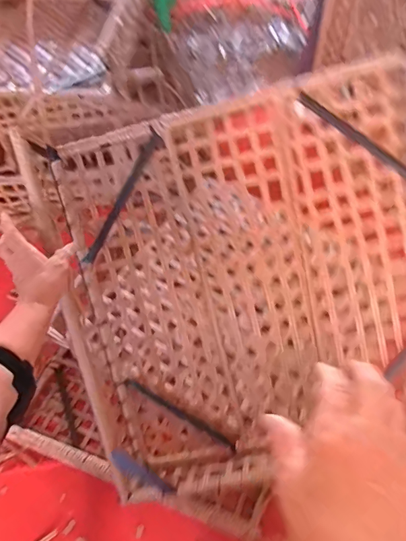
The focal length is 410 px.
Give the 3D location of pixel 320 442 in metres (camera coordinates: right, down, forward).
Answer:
(0.072, 0.106, 0.233)

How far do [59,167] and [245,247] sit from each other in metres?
0.367

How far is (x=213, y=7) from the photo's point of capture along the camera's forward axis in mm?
2060

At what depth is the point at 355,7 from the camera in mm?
1454

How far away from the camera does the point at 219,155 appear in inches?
30.51

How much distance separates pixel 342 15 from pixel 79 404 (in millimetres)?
1437

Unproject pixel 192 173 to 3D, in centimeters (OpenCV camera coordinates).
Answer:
(-1.7, -16.6, 78.2)

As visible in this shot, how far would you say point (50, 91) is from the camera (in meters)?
1.275

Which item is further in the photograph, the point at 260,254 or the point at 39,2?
the point at 39,2

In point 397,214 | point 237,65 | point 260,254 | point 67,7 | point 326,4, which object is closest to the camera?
point 397,214

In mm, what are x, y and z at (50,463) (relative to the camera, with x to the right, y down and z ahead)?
(-357, 456, 919)

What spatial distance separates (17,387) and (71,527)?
0.540m

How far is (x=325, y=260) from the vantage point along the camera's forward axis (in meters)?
0.769

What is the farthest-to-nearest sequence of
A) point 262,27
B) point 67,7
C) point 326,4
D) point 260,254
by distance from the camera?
point 262,27 → point 67,7 → point 326,4 → point 260,254

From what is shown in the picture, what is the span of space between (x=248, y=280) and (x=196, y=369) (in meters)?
0.215

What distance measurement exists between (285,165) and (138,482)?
0.631 metres

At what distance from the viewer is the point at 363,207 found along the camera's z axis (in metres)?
0.741

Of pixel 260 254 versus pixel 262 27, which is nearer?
pixel 260 254

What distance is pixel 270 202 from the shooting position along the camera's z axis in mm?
773

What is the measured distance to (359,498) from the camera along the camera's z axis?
20.7 cm

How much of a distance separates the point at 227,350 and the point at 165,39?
1492 millimetres

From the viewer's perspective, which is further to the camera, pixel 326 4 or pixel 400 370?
pixel 326 4

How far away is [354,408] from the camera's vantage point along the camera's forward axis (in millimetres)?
255
